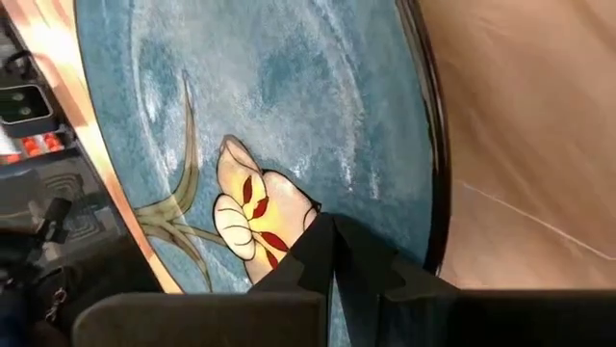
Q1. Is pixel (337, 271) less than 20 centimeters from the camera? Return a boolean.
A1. True

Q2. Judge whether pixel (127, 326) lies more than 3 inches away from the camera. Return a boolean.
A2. False

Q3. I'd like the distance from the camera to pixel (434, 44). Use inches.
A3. It's about 3.0 inches away.

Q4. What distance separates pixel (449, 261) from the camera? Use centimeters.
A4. Depth: 9.3 centimeters.

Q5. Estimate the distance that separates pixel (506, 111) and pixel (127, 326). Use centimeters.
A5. Looks like 8.3 centimeters.

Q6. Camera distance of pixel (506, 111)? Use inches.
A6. Roughly 2.8 inches.

